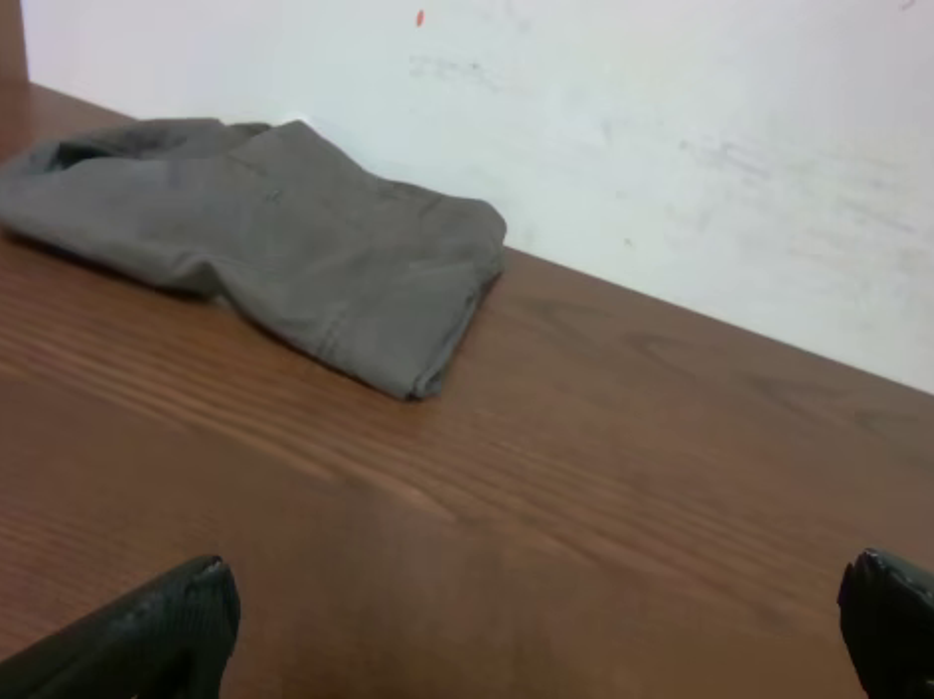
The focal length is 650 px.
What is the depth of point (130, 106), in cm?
59.6
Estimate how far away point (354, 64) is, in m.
0.55
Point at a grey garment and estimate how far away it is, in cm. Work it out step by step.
Pixel: (233, 211)
Edge pixels: (71, 138), (471, 313)
Apparent size = sqrt((471 - 71)^2 + (313 - 138)^2) = 437 px
Real size ≈ 30.8 cm
Distance from the camera = focal length * real size / apparent size = 650 * 30.8 / 437 = 45.8 cm
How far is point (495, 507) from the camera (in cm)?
33.4
